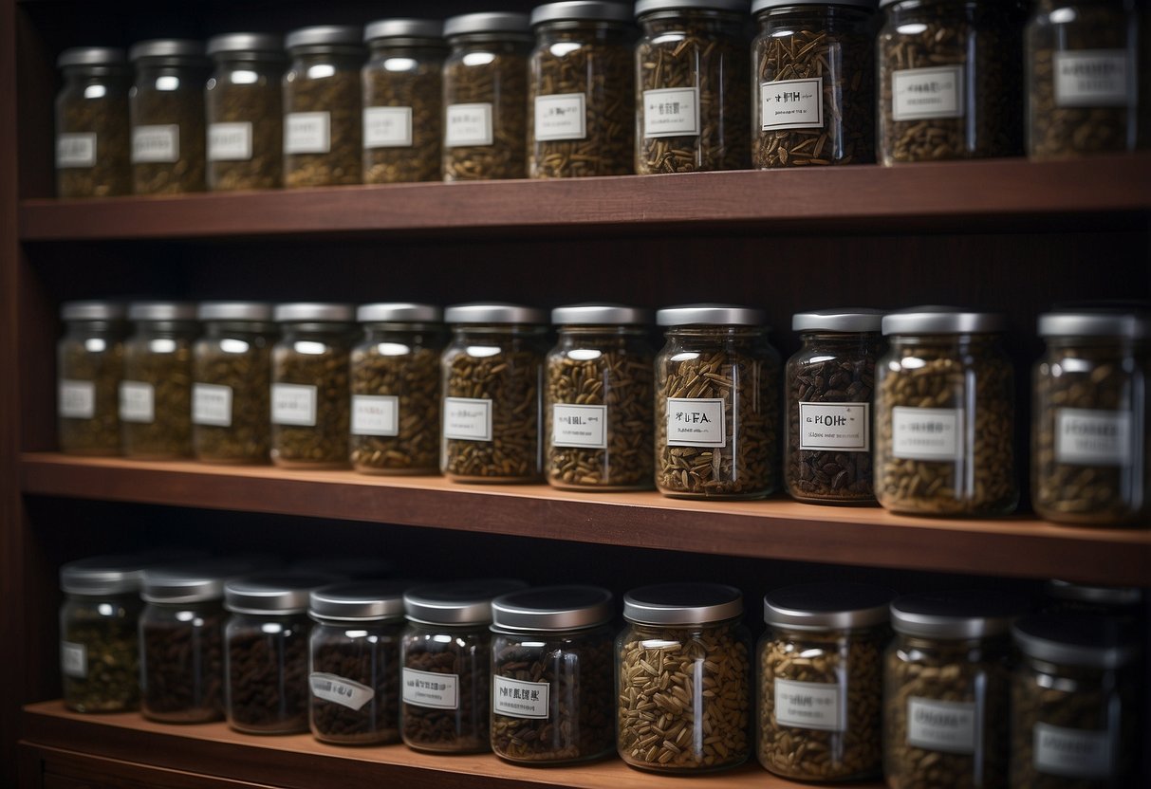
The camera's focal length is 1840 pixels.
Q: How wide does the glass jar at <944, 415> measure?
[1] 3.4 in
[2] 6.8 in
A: [1] 3.4 in
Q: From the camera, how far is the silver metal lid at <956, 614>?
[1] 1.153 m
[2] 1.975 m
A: [1] 1.153 m
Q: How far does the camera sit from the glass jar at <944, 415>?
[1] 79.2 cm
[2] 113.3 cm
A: [2] 113.3 cm
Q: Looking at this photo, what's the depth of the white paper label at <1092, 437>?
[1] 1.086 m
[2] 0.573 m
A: [1] 1.086 m
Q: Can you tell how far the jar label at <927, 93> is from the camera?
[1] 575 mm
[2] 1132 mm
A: [2] 1132 mm
